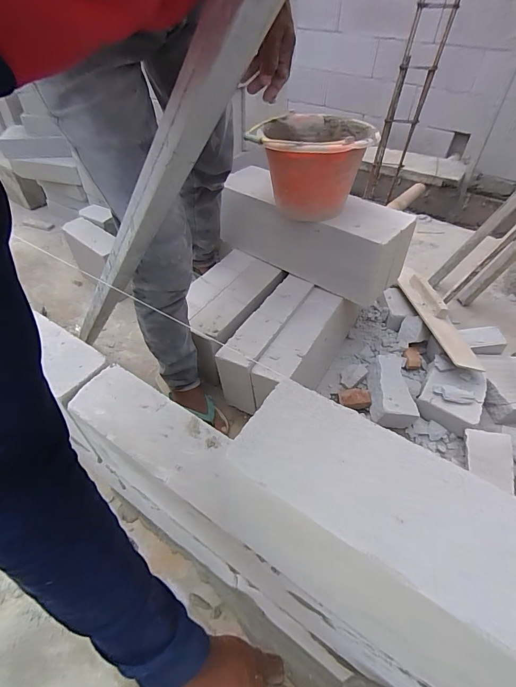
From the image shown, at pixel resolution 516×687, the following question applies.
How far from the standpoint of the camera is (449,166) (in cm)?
192.2

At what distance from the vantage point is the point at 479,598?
0.700 ft

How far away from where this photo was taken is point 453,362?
968 millimetres

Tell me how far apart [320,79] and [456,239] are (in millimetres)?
1446

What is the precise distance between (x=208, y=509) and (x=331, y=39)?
2.751 meters

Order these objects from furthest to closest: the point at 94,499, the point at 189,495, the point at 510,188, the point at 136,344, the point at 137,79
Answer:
the point at 510,188
the point at 136,344
the point at 137,79
the point at 189,495
the point at 94,499

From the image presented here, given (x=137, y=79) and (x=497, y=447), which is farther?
(x=497, y=447)

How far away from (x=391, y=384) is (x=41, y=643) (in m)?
0.924

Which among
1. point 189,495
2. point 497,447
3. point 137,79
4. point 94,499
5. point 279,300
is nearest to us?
point 94,499

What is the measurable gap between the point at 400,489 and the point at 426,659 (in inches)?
6.33

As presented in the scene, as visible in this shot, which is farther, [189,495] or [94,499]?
[189,495]

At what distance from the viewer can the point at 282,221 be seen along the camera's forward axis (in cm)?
103.0

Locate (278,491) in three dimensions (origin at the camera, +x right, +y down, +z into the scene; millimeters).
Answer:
(15, 107, 258)

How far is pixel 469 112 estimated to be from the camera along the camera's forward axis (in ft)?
6.362

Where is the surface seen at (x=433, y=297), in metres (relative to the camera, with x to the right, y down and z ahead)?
(0.560, -0.146, 1.132)

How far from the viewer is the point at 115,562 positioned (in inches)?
11.40

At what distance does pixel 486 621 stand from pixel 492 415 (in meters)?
0.931

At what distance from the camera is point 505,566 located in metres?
0.226

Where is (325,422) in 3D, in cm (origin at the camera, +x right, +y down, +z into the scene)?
(5.7, 6.6, 29.9)

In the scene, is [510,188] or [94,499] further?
[510,188]

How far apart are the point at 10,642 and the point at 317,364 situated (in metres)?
0.824

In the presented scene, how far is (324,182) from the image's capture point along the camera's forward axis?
2.818ft

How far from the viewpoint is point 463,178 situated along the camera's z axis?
6.269ft
